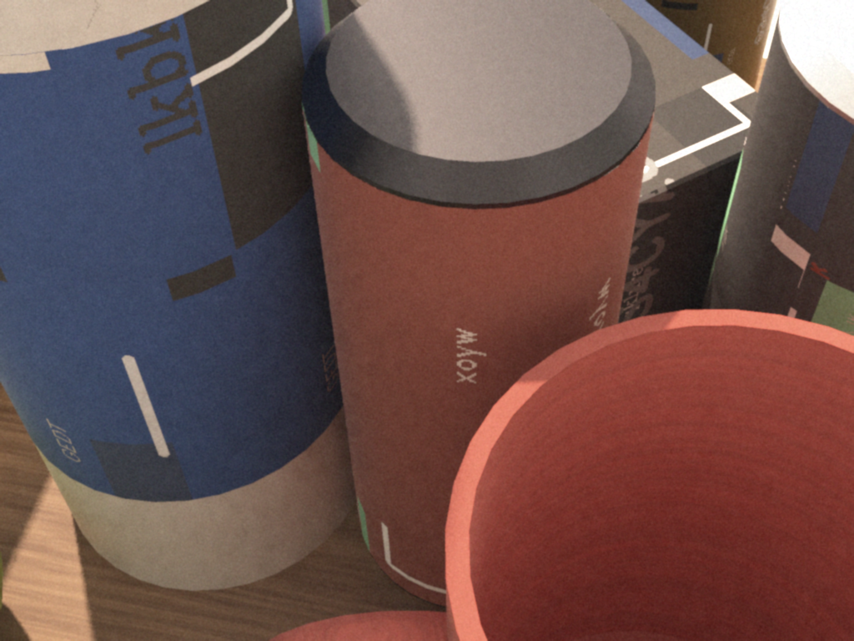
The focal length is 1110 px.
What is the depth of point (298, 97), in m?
0.174
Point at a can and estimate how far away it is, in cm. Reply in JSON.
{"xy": [464, 228], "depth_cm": 15.3}
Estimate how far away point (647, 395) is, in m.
0.173
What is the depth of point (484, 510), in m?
0.157
